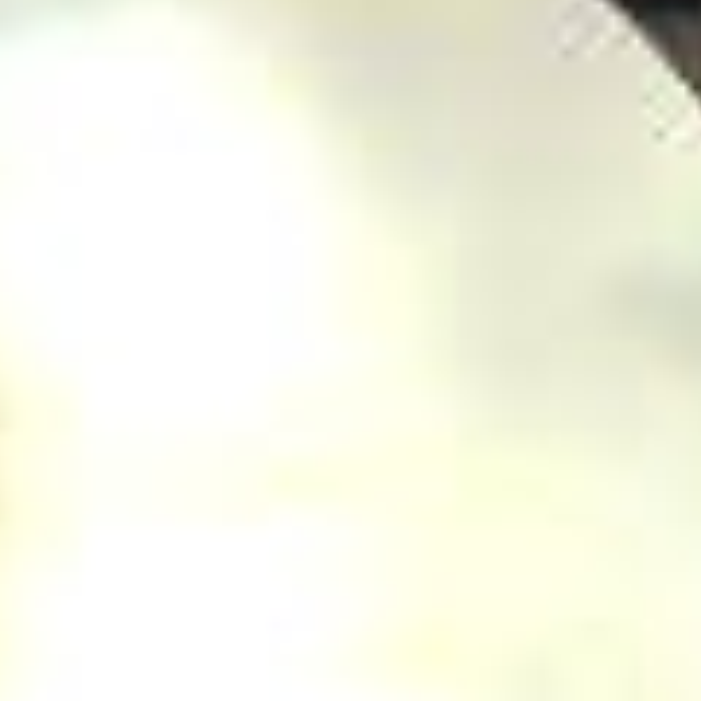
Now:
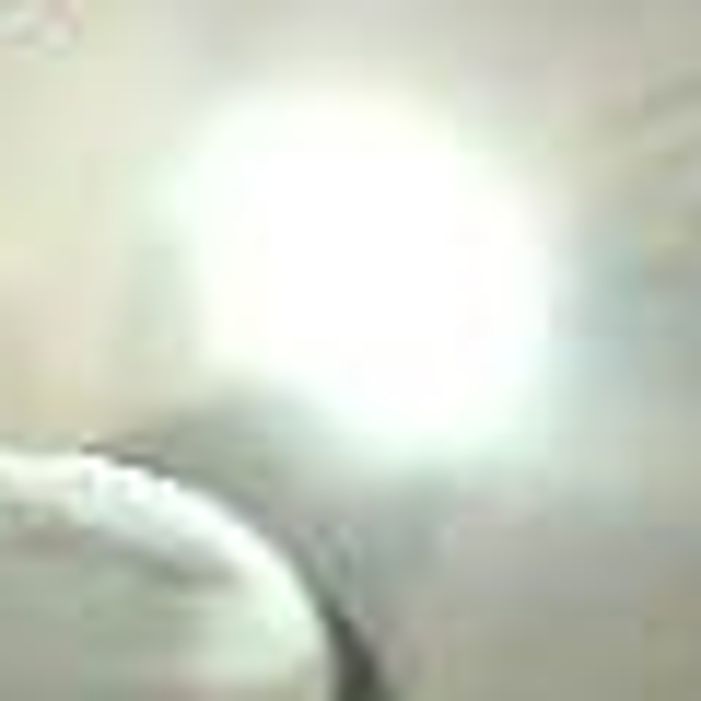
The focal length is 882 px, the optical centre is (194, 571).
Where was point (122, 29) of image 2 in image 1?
out of view
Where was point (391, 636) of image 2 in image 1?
out of view
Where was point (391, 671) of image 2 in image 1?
out of view
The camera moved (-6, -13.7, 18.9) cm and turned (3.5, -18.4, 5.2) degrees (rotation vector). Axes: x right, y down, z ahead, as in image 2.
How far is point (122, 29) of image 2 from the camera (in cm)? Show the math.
Same point in image 1: out of view, so can't triangulate
Depth by eye ≈ 21.2 cm
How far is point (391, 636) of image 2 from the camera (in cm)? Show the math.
Same point in image 1: out of view, so can't triangulate
Depth by eye ≈ 12.3 cm
